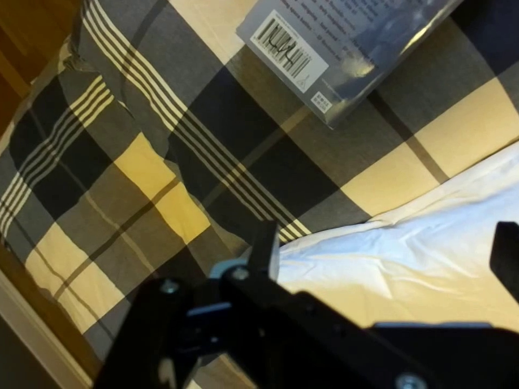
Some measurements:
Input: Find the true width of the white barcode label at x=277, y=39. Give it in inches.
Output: 1.1 inches
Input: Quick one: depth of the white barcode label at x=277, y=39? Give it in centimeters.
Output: 29.8 centimeters
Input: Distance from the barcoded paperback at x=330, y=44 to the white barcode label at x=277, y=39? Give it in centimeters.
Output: 4.0 centimeters
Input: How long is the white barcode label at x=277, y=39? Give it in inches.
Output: 2.3 inches
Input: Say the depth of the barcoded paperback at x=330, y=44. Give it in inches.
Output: 11.5 inches
